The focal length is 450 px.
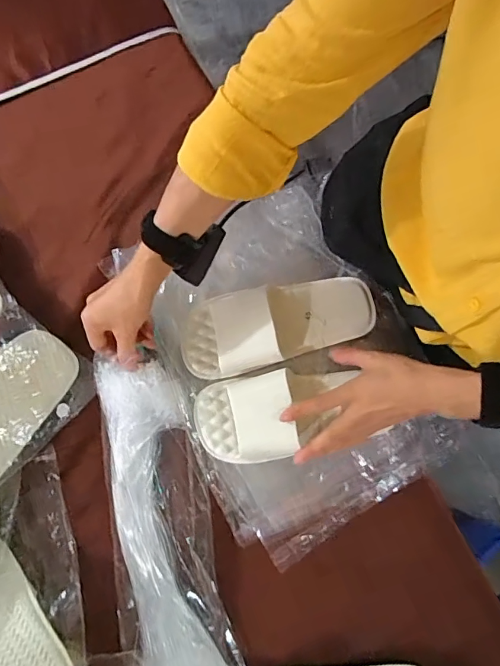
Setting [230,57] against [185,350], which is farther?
[230,57]

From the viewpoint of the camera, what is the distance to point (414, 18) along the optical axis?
11.07 inches

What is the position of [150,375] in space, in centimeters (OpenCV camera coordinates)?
(-11.5, 4.9, 52.4)

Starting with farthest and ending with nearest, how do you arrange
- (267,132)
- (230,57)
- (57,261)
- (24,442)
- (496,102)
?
(230,57)
(57,261)
(24,442)
(267,132)
(496,102)

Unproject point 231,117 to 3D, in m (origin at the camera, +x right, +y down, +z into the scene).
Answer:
(-0.015, -0.169, 0.354)

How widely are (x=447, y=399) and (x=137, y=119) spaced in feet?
1.72

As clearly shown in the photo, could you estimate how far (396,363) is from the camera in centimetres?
48.0

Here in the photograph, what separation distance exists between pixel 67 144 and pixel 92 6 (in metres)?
0.22

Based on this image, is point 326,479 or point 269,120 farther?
point 326,479

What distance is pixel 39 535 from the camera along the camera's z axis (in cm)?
54.2

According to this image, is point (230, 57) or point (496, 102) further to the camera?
point (230, 57)

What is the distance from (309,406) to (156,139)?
0.41 meters

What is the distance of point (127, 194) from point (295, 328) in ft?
0.96

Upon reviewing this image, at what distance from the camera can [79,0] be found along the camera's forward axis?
658 mm

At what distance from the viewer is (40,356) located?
1.778 ft

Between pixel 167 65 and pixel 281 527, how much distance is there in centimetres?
61.6

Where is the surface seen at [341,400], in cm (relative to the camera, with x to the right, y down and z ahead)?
(10.0, 7.4, 49.6)

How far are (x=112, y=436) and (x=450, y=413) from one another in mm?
367

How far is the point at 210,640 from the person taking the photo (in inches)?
20.20

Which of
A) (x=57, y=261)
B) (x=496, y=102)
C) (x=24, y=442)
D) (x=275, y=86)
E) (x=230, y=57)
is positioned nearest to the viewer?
(x=496, y=102)

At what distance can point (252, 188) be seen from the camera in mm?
402

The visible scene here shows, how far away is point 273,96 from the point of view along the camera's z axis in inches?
13.30

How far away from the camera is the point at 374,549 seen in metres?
0.61
